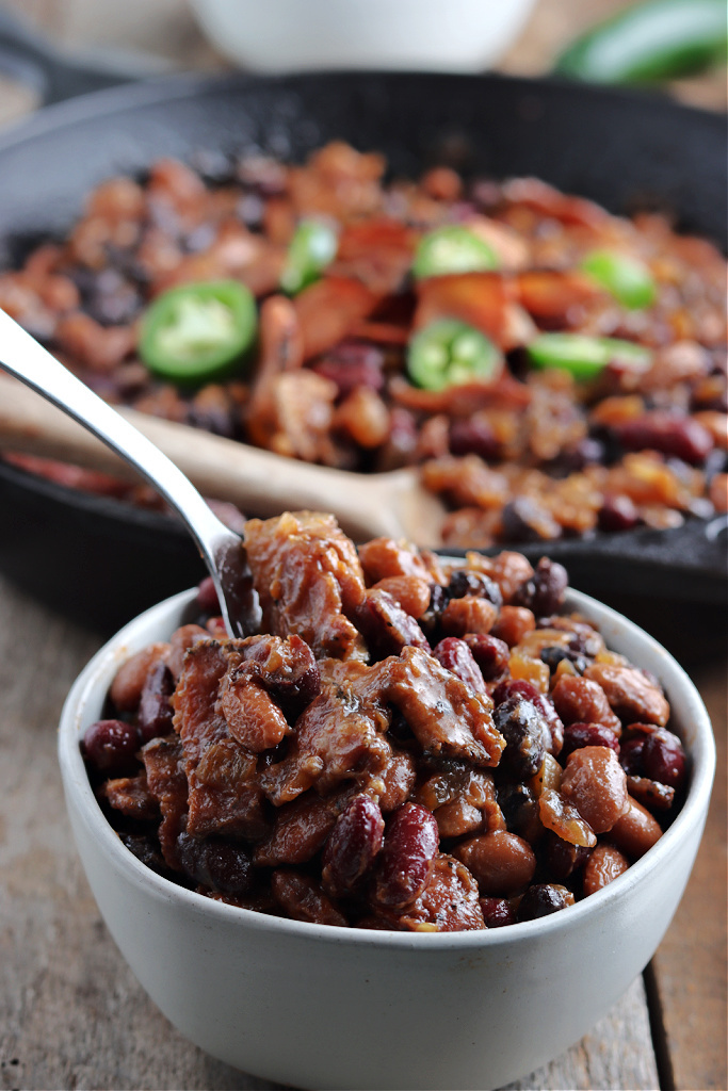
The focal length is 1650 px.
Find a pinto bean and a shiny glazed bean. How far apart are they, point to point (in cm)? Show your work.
Pinto bean: pixel (596, 786), depth: about 25.7 cm
Shiny glazed bean: pixel (406, 856), depth: about 23.7 cm
Difference in the image plane: about 3.1 cm
Depth difference = 25.7 - 23.7 = 2.0 cm
Distance = sqrt(difference in the image plane^2 + depth difference^2) = sqrt(3.1^2 + 2.0^2) = 3.7 cm
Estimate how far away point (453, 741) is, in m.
0.247
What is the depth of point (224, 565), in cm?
28.4
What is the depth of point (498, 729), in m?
0.256
